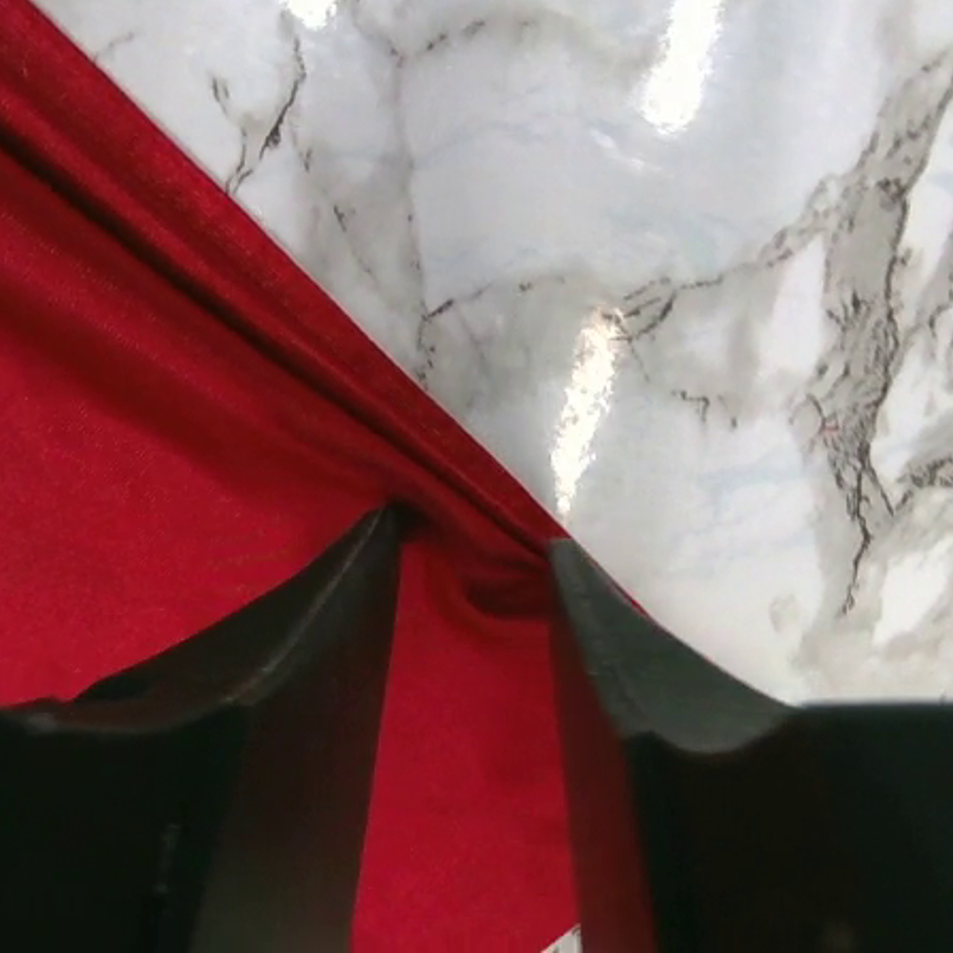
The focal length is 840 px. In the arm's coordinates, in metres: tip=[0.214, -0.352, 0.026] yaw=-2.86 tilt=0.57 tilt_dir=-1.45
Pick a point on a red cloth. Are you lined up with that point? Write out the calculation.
Red cloth: pixel (101, 420)
Going straight down, the gripper lands at: (463, 542)
Gap right in the image ≈ -0.062 m
Gap up in the image ≈ 0.026 m
Image right, in the arm's axes = (cos(yaw), sin(yaw)) = (cos(-2.86), sin(-2.86)) = (-0.961, -0.278)
Image up, in the arm's axes = (-sin(yaw), cos(yaw)) = (0.278, -0.961)
Move = gap right × image right + gap up × image up = -0.062 × (-0.961, -0.278) + 0.026 × (0.278, -0.961) = (0.067, -0.008) m
New position = tip + move = (0.214, -0.352) + (0.067, -0.008) = (0.281, -0.360) m
Length of the move = √(0.067² + (-0.008)²) = 0.067 m
Lined up (within 0.02 m)? 0.067 ≥ 0.02, so no
